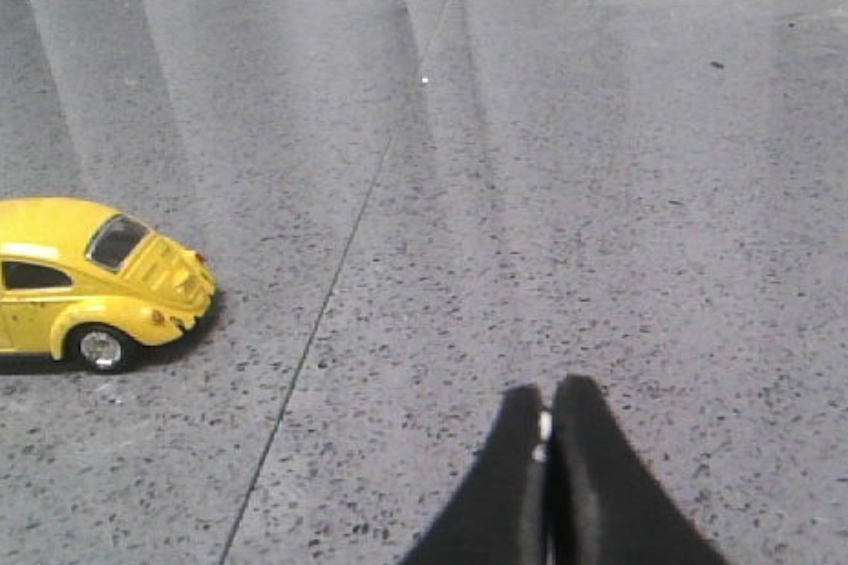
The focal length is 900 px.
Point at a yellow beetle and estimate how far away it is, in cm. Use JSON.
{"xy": [70, 280], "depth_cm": 25.5}
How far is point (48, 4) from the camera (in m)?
0.655
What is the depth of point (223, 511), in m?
0.214
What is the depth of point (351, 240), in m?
0.332
